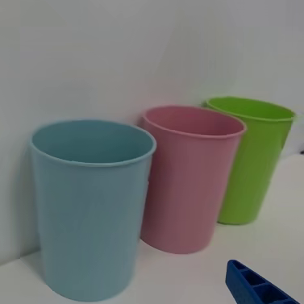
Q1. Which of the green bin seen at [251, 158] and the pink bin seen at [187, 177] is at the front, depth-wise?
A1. the pink bin

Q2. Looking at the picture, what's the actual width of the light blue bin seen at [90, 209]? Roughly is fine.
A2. about 145 mm

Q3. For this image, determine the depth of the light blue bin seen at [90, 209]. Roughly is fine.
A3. about 379 mm

